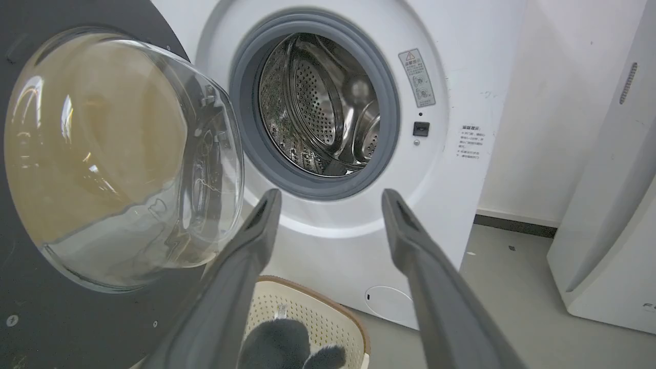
(1) I'd like the distance from the camera to the surface at (x=359, y=277). In inches, please.
Solution: 21.9 inches from the camera.
(2) So how far away from us is the surface at (x=495, y=224) in this picture? In inches, please.
Solution: That's 35.5 inches.
(3) Does the camera see the surface at (x=598, y=279) at a greater distance than the surface at (x=564, y=275)? (Y/N)
Solution: N
